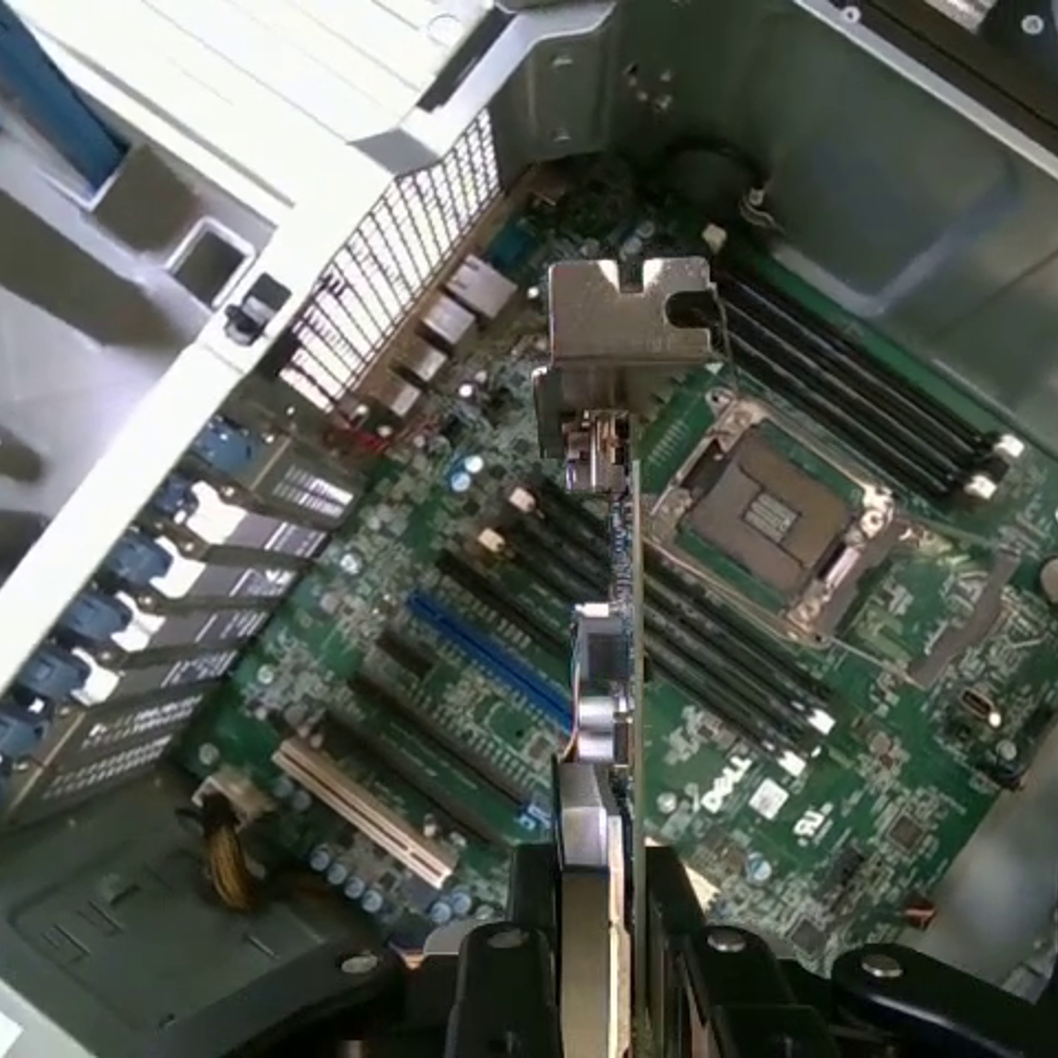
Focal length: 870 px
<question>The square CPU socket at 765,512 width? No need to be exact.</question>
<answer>0.06 m</answer>
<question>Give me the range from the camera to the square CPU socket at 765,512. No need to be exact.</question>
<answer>0.36 m</answer>
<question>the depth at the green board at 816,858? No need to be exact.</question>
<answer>0.35 m</answer>
